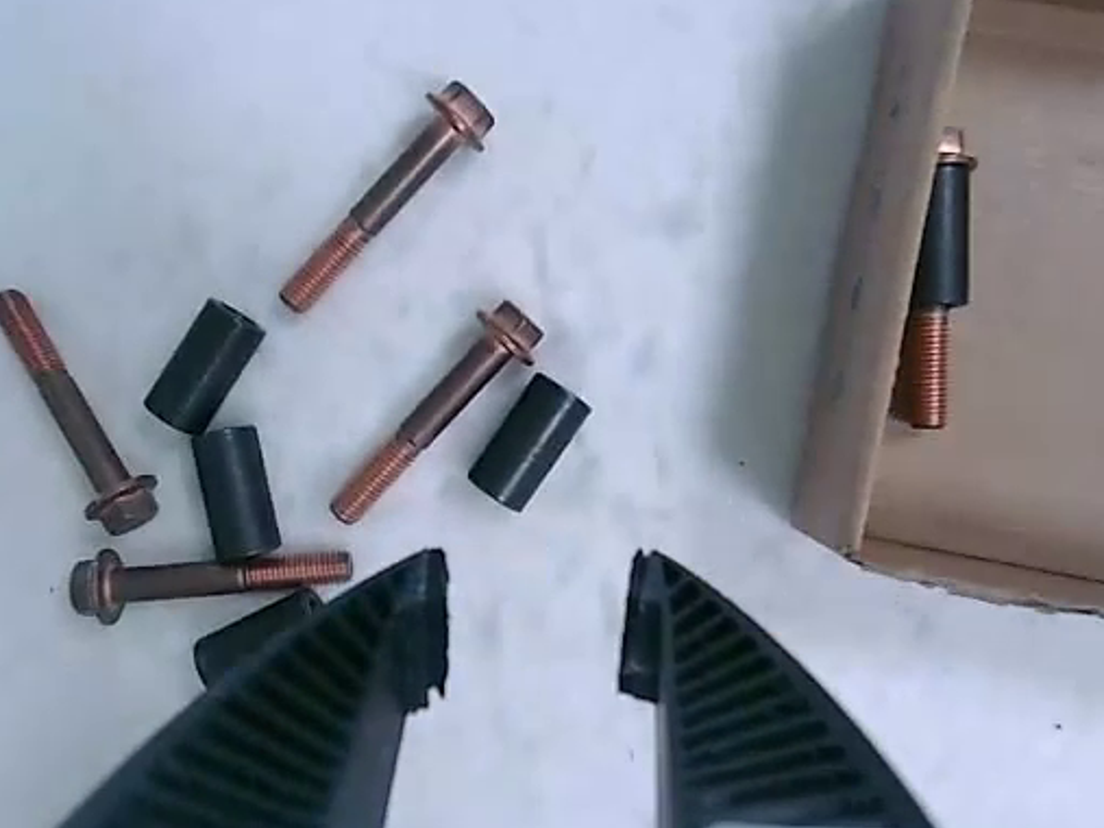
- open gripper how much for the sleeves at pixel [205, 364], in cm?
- 1.7 centimeters.
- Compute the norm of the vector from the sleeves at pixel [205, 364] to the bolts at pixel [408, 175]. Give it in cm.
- 7.4 centimeters.
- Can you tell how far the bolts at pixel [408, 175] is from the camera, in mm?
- 259 millimeters.
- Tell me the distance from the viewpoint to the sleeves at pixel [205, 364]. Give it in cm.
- 26.2 centimeters.
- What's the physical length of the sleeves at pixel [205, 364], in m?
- 0.036 meters.
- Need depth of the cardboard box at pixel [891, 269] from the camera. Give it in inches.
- 8.5 inches.
